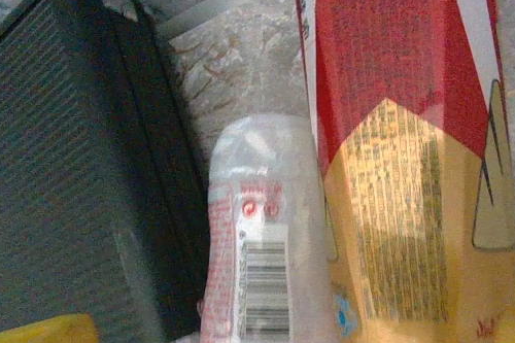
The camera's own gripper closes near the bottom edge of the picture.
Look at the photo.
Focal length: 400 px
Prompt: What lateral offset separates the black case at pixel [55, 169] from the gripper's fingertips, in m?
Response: Left by 0.118 m.

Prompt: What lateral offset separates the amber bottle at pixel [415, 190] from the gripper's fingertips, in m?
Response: Right by 0.035 m.

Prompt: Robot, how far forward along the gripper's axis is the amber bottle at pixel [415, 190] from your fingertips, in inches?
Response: About 1.4 in.

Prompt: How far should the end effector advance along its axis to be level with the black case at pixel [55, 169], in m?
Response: About 0.112 m.

